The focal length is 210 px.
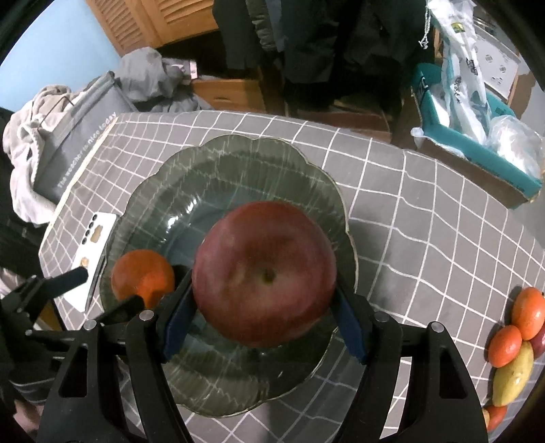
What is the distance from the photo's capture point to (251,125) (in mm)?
246

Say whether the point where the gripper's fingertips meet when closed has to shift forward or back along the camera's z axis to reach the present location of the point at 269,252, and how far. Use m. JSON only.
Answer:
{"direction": "back", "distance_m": 0.049}

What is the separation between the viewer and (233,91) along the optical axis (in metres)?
0.651

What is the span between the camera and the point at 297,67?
0.340 m

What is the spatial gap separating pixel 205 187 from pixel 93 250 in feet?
0.673

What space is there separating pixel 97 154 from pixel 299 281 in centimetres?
49.3

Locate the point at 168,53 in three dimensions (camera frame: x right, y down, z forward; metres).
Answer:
(-0.396, -0.696, 0.602)

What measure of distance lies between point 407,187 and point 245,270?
173 millimetres

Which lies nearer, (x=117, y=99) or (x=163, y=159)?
(x=163, y=159)

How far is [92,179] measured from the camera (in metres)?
0.316

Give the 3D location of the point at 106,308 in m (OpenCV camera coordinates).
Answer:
(-0.157, 0.088, 0.153)

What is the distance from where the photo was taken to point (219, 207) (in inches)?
8.83

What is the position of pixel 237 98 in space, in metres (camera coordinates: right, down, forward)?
(-0.094, -0.444, 0.672)

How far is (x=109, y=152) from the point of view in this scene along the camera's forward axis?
334 millimetres

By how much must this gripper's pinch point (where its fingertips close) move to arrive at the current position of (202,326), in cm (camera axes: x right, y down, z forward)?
(-5.8, 6.3, 4.5)

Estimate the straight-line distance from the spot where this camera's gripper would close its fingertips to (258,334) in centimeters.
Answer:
5.3

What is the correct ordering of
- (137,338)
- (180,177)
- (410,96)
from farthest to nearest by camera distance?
(410,96)
(180,177)
(137,338)

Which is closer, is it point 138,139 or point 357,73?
point 138,139

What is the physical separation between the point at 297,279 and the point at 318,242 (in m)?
0.019

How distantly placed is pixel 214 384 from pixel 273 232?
0.163 m

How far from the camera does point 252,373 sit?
140mm

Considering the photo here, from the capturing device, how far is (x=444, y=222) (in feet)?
0.471

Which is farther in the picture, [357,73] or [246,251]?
[357,73]

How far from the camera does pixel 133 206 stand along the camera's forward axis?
0.712 ft

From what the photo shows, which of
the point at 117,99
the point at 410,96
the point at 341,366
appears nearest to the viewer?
the point at 341,366

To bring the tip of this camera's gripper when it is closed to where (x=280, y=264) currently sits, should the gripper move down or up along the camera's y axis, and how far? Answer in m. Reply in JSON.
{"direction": "up", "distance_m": 0.019}

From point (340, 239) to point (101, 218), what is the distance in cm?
33.9
